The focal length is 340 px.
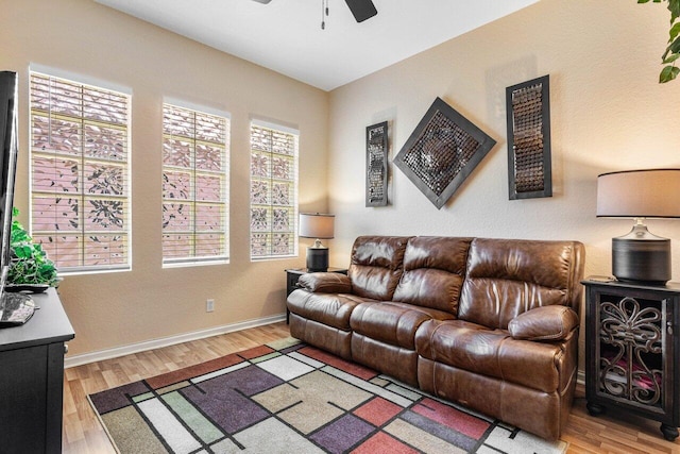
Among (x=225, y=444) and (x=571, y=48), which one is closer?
(x=225, y=444)

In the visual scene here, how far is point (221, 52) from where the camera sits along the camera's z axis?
364 centimetres

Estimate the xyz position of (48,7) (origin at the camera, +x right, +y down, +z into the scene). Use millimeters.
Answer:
(-2257, -1694, 2664)

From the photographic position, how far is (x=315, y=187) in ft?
15.0

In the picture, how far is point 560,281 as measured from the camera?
2.39m

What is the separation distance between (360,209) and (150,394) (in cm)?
283

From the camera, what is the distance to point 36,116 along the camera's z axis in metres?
2.64

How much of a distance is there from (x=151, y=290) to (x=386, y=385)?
89.1 inches

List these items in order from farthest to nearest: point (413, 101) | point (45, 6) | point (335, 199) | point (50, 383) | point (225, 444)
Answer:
point (335, 199)
point (413, 101)
point (45, 6)
point (225, 444)
point (50, 383)

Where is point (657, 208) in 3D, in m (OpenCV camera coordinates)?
(1.80, -0.10, 1.96)

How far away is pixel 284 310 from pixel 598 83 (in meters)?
3.75

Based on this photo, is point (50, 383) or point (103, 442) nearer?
point (50, 383)

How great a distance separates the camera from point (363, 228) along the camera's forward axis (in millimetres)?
4234

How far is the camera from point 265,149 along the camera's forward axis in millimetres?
4070

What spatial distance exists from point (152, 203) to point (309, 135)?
6.94ft

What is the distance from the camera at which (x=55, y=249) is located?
2.73 m

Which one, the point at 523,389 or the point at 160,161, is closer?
the point at 523,389

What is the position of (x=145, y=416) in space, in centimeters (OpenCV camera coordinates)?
(-117, 114, 207)

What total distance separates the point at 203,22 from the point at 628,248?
374cm

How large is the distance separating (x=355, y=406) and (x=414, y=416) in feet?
1.23

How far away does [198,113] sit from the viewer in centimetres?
351

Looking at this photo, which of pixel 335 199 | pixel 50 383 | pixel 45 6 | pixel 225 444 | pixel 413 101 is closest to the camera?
pixel 50 383

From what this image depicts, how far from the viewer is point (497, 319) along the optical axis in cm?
255
